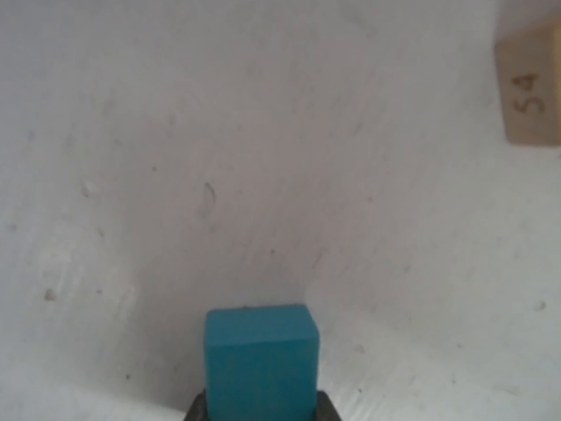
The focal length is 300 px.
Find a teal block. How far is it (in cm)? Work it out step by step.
Position in the image: (260, 342)
Edges: (206, 392), (316, 392)
Span in pixels = 316 - 206 = 110 px
True span: about 2.8 cm
Depth = focal length * true span / span in pixels = 300 * 2.8 / 110 = 7.6 cm
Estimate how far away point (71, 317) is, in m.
0.082
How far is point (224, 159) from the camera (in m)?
0.072
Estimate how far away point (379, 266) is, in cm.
8.5
